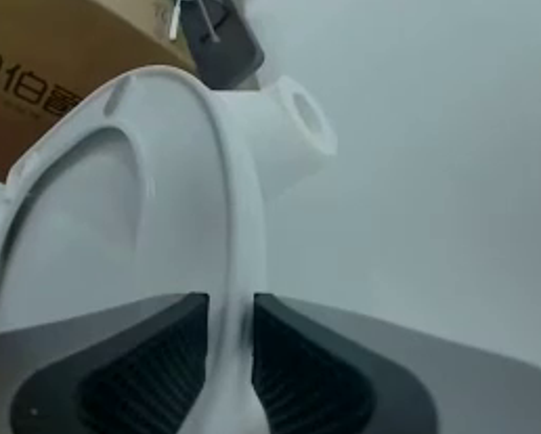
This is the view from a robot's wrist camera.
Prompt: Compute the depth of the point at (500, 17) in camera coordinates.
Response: Roughly 32.2 cm from the viewpoint.

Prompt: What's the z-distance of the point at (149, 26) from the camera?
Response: Approximately 40.8 cm.

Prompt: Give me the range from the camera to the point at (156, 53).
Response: 42.7 cm, roughly.

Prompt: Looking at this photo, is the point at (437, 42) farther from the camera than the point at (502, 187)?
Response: Yep

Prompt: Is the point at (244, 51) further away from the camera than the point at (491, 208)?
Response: Yep

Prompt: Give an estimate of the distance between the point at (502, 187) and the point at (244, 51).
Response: I get 39.2 cm.

